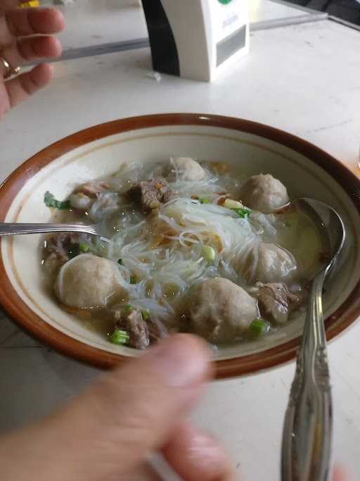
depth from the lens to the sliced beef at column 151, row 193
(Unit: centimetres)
42.1 centimetres

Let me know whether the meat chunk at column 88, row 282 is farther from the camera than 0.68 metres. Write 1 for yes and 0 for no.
0

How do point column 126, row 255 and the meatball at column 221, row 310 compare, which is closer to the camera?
the meatball at column 221, row 310

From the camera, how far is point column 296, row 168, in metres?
0.410 metres

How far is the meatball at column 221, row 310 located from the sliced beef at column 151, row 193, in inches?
4.3 inches

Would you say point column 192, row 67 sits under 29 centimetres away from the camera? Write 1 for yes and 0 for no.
0

